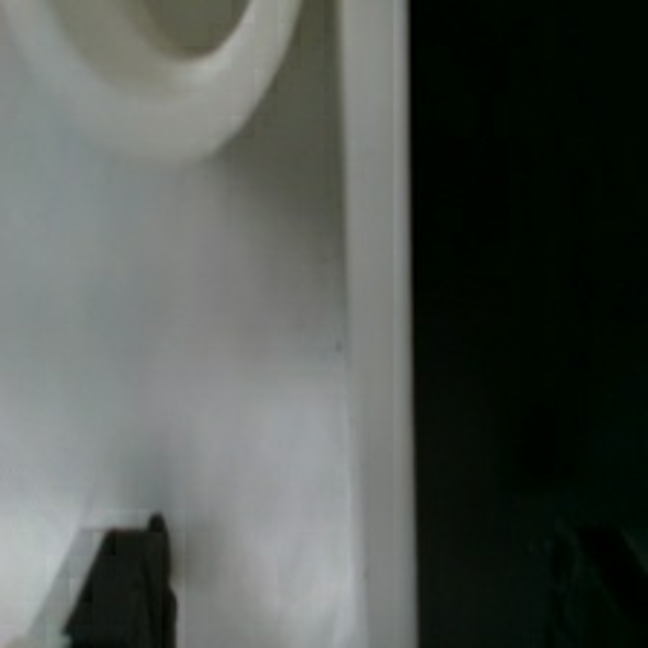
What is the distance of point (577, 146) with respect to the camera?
0.070 m

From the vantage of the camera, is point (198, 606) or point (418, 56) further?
point (198, 606)

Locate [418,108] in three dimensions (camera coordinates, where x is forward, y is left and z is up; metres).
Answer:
(0.068, -0.013, 0.018)

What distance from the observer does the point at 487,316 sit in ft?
0.245

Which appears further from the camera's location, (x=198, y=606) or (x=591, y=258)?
(x=198, y=606)

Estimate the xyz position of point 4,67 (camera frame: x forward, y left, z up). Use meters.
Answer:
(0.074, 0.053, 0.023)

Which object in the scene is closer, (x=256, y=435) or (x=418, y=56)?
(x=418, y=56)

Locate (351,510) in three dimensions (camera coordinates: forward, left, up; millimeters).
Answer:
(92, -5, -22)

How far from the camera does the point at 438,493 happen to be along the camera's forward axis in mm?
80

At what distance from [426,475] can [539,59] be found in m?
0.042

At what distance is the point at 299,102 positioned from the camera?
3.03 inches

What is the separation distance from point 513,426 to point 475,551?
0.58 inches

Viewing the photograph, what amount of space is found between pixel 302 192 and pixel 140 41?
1.13 inches

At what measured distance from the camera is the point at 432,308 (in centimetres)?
7.4

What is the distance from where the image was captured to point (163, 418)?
8.6 centimetres

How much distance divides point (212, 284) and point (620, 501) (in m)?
0.077

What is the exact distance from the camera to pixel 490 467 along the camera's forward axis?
8.0 centimetres

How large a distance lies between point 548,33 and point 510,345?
29 millimetres

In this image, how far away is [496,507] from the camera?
0.081m

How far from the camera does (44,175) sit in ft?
0.254
